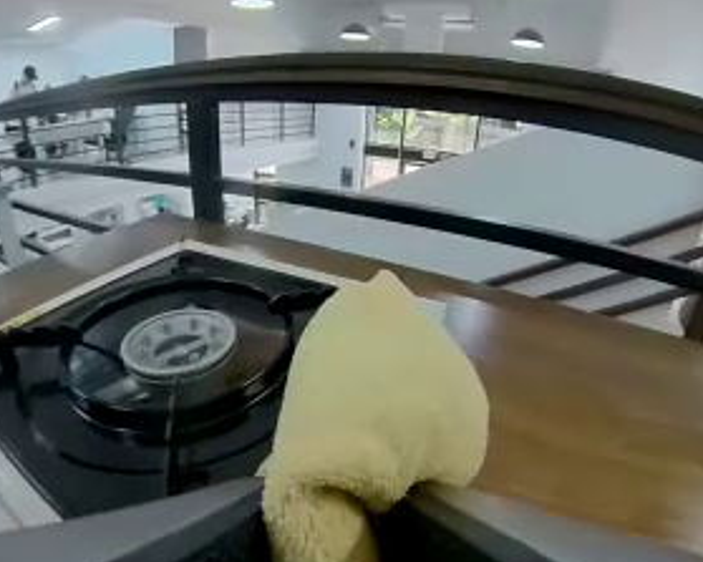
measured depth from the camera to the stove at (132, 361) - 185 millimetres
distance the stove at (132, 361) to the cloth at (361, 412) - 154 millimetres
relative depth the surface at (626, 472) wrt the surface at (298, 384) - 122 millimetres
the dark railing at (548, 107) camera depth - 429 millimetres
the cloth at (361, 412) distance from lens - 91 millimetres
